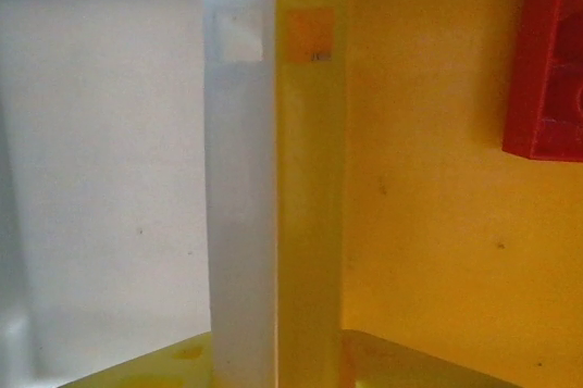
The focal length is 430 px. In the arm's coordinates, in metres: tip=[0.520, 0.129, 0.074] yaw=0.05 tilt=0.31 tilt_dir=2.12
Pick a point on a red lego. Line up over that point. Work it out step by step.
Red lego: at (565, 100)
Going straight down, the gripper lands at: (282, 352)
Gap right in the picture ≈ 0.065 m
Gap up in the picture ≈ 0.054 m
Picture right, in the arm's axes = (cos(yaw), sin(yaw)) = (cos(0.05), sin(0.05)) = (0.999, 0.050)
Picture up, in the arm's axes = (-sin(yaw), cos(yaw)) = (-0.050, 0.999)
Move = gap right × picture right + gap up × picture up = 0.065 × (0.999, 0.050) + 0.054 × (-0.050, 0.999) = (0.062, 0.057) m
New position = tip + move = (0.520, 0.129) + (0.062, 0.057) = (0.582, 0.186) m
Length of the move = √(0.062² + 0.057²) = 0.084 m
Lined up before moving (within 0.02 m)? 0.084 ≥ 0.02, so no
